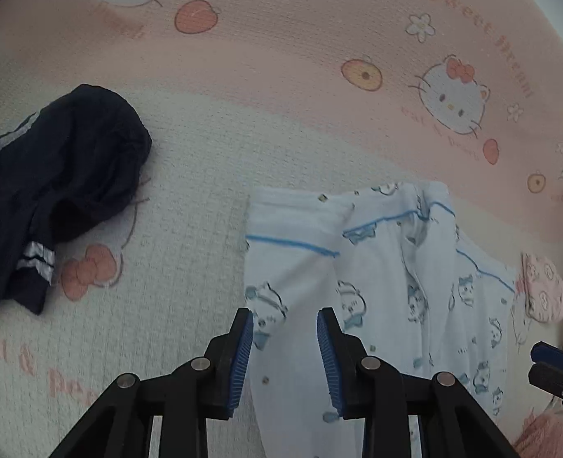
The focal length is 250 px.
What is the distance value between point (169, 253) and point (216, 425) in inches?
4.67

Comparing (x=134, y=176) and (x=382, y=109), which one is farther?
(x=382, y=109)

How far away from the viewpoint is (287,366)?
0.138 metres

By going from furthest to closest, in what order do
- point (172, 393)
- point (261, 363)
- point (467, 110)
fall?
1. point (467, 110)
2. point (261, 363)
3. point (172, 393)

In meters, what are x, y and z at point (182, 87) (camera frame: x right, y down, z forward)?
(-0.106, -0.154, 0.230)

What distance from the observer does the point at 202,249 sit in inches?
6.65

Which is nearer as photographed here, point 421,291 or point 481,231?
point 421,291

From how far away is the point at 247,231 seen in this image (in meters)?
0.176

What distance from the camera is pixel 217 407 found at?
6.0 cm

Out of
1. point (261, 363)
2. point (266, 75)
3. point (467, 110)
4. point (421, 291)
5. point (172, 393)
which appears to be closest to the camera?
point (172, 393)

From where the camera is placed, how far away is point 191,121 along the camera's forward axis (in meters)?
0.214

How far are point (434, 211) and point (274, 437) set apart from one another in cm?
22.2

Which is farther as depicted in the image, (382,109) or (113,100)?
(382,109)

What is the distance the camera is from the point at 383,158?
0.268m

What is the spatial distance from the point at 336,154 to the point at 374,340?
0.573 ft

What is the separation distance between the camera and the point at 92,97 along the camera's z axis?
0.524 feet

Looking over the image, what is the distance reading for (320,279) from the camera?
0.165m

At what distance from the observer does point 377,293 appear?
0.176 m

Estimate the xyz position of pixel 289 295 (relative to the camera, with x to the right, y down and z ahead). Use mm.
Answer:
(5, 41, 154)

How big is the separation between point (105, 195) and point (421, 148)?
0.368 metres

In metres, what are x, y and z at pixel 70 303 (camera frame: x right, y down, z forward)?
(-0.145, 0.047, 0.125)

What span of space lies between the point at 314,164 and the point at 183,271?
0.148 metres

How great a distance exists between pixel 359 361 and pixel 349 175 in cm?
19.3
